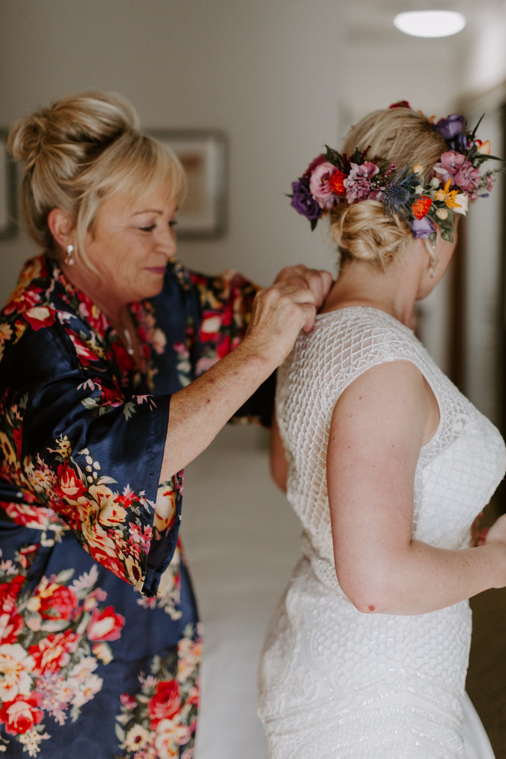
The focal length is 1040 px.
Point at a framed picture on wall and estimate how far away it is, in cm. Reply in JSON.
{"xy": [200, 180], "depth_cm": 269.3}
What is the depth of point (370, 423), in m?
1.11
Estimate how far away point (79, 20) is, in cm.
259.6
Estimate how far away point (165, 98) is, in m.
2.64
